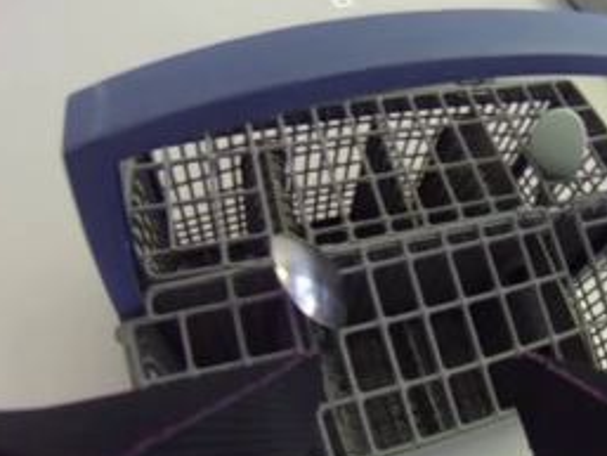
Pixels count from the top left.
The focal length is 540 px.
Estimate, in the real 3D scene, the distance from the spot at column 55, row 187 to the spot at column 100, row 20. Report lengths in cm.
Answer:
The distance is about 17.1 centimeters.
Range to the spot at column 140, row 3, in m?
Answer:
0.431 meters, roughly.
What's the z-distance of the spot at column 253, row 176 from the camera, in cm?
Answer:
20.5 centimeters, roughly.
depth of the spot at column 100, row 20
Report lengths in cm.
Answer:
Approximately 41.9 centimeters.
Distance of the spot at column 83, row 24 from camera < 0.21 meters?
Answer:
nope
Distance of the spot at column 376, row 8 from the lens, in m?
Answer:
0.441 meters.
